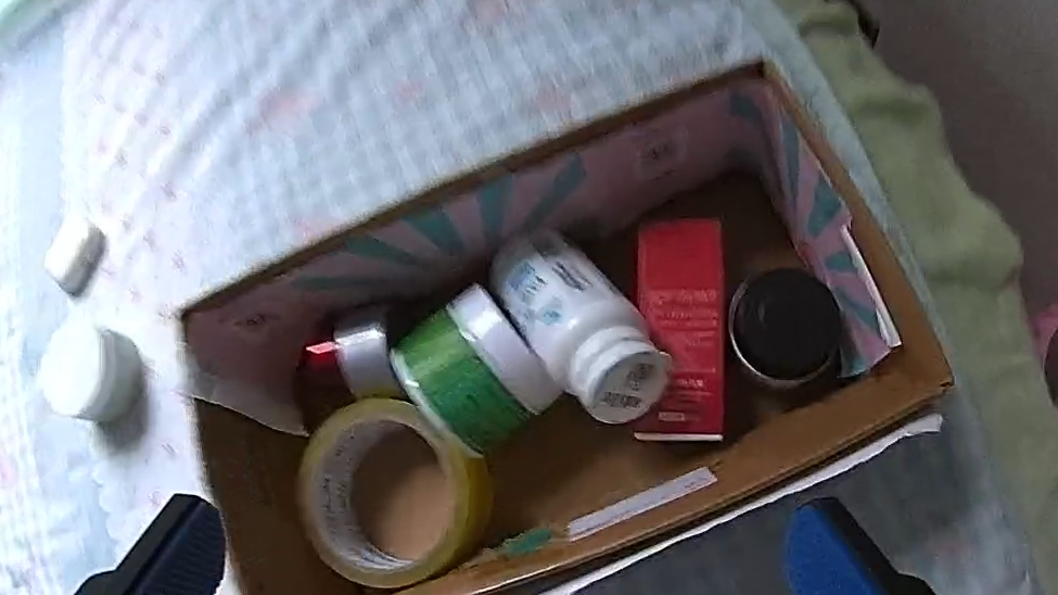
Operator: Suppose a camera move to centre the black-lidded jar located at (786, 324) is too large. Which side of centre will the black-lidded jar located at (786, 324) end up on, right or left?
a) left
b) right
Robot: a
Operator: Would denying that the yellow tape roll located at (358, 427) is to the left of the white calcium bottle located at (575, 319) be a mistake?
a) no
b) yes
Robot: b
Operator: If you're looking at the white calcium bottle located at (575, 319) in the image and want to look at the black-lidded jar located at (786, 324) next, which way do you shift your gaze, left or right?
a) left
b) right
Robot: b
Operator: Measuring distance in pixels from the image's bottom edge, which of the yellow tape roll located at (358, 427) or the white calcium bottle located at (575, 319) is farther?
a) the white calcium bottle
b) the yellow tape roll
Robot: a
Operator: Poking the cardboard box located at (731, 148) so it moves away from the image's vertical centre line: left or right side?
a) left
b) right
Robot: a
